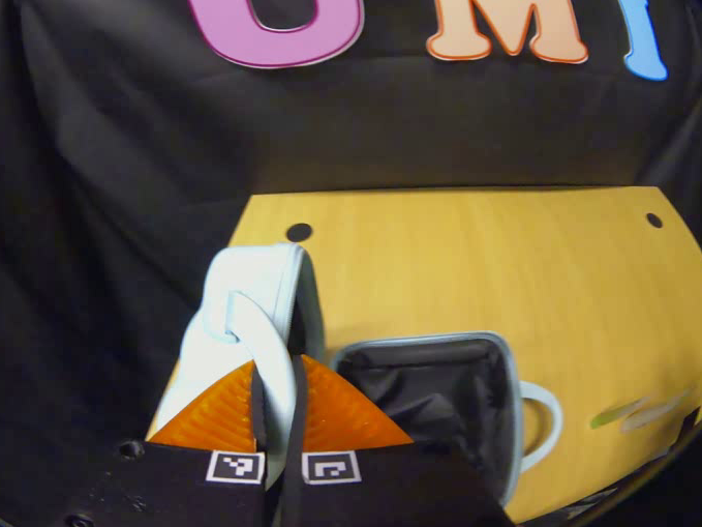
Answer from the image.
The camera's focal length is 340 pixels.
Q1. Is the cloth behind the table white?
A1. No, the cloth behind the table is black.

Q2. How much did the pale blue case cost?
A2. The photo can't tell.

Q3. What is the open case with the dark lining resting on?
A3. It is resting on a yellowish wooden tabletop.

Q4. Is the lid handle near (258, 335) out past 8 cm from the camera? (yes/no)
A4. yes

